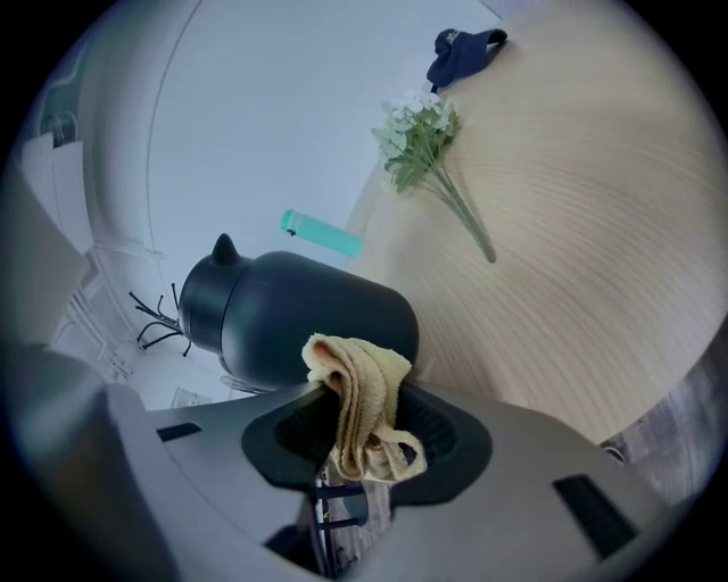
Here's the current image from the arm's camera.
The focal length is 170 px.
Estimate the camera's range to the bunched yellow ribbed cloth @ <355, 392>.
Around 8.6 cm
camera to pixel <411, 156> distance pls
Around 21.9 cm
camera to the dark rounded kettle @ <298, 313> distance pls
Around 11.7 cm
